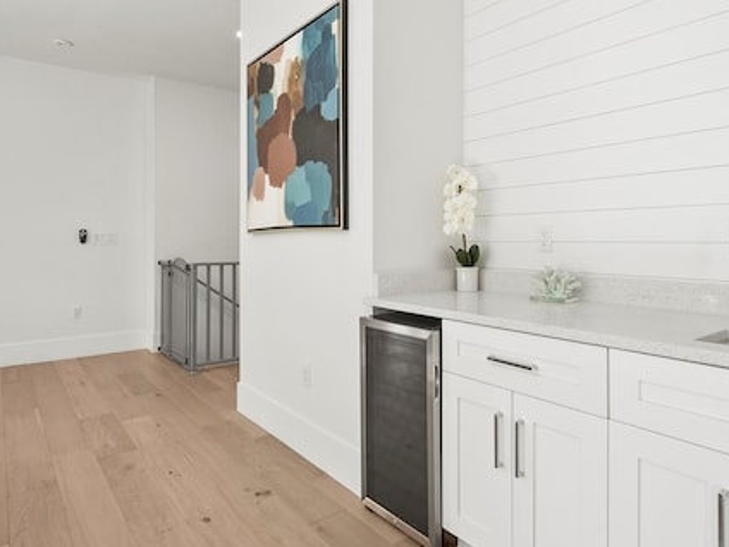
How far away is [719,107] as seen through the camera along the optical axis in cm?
167

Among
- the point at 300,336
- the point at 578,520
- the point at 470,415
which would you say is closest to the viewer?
the point at 578,520

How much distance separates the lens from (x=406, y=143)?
233 cm

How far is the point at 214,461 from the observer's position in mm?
2700

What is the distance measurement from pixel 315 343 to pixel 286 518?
2.60 ft

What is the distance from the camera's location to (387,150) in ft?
7.45

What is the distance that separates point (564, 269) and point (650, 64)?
0.82m

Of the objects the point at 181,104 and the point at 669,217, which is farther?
the point at 181,104

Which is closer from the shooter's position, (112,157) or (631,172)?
(631,172)

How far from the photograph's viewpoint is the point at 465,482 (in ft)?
5.93

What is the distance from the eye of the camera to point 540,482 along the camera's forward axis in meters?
1.57

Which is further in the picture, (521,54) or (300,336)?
(300,336)

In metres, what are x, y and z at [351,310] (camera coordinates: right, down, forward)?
(-0.06, 0.16, 2.38)

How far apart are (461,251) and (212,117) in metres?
3.85

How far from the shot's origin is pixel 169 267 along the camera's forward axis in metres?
5.00

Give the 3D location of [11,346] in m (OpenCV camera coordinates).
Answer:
(-3.00, 0.61, 4.65)

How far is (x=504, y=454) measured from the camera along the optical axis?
5.47ft

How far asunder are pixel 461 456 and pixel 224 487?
1.18 metres

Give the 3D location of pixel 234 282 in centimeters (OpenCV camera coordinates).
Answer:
(-123, 8, 512)

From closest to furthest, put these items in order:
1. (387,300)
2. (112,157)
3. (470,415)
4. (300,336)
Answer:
(470,415)
(387,300)
(300,336)
(112,157)

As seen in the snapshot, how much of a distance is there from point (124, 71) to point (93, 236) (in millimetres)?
1552

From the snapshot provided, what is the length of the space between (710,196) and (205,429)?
2734mm

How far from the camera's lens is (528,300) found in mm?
2098
